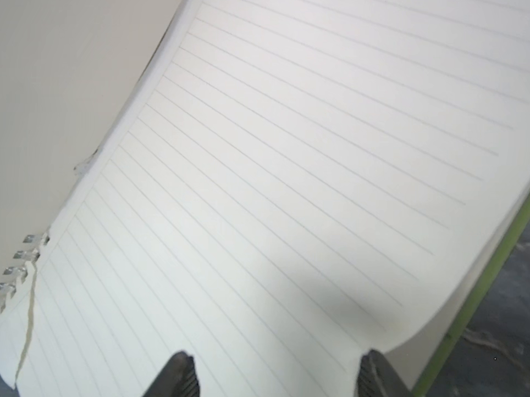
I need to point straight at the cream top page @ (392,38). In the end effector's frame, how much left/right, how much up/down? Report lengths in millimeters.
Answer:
right 41 millimeters / up 64 millimeters
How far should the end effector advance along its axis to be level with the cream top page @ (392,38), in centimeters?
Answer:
7.9 centimeters
